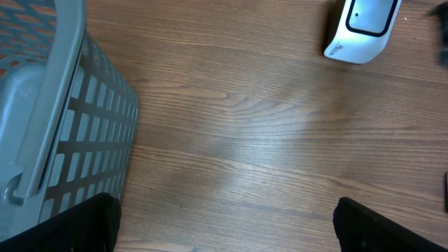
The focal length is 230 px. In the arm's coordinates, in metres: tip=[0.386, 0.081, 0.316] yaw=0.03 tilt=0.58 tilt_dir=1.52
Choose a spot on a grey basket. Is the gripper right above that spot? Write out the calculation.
Grey basket: at (77, 171)
Spot straight below the gripper: (216, 166)
Offset right in the picture ≈ -0.129 m
Offset up in the picture ≈ 0.005 m, after correcting for the viewing angle (in raw pixels, the point is below the landing spot)
Picture right, in the arm's axes = (cos(yaw), sin(yaw)) = (cos(0.03), sin(0.03)) = (1.000, 0.030)
Picture up, in the arm's axes = (-sin(yaw), cos(yaw)) = (-0.030, 1.000)
Move = offset right × picture right + offset up × picture up = -0.129 × (1.000, 0.030) + 0.005 × (-0.030, 1.000) = (-0.129, 0.001) m
Goal = tip + move = (0.386, 0.081) + (-0.129, 0.001) = (0.257, 0.082) m
Distance to move = √((-0.129)² + 0.001²) = 0.129 m
Lined up (within 0.02 m)? 0.129 ≥ 0.02, so no
